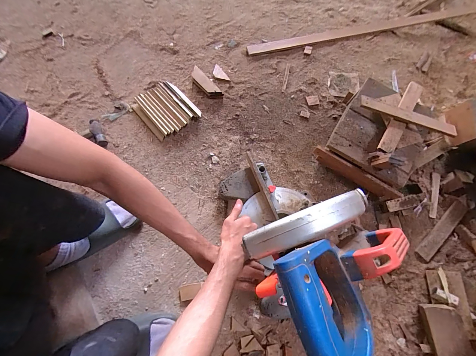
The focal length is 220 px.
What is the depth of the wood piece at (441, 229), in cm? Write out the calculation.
Edges: (465, 199), (419, 258)
Real size ≈ 20.5 cm
Size in pixels = √((465 - 419)² + (258 - 199)²) = 75 px
Depth = focal length × real size / size in pixels = 220 × 20.5 / 75 = 60.1 cm
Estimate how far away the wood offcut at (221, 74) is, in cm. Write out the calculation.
Edges: (215, 63), (229, 81)
Real size ≈ 7.8 cm
Size in pixels = √((229 - 215)² + (81 - 63)²) = 23 px
Depth = focal length × real size / size in pixels = 220 × 7.8 / 23 = 74.6 cm
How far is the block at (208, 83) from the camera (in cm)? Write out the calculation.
Edges: (193, 67), (222, 96)
Real size ≈ 13.4 cm
Size in pixels = √((222 - 193)² + (96 - 67)²) = 41 px
Depth = focal length × real size / size in pixels = 220 × 13.4 / 41 = 71.9 cm
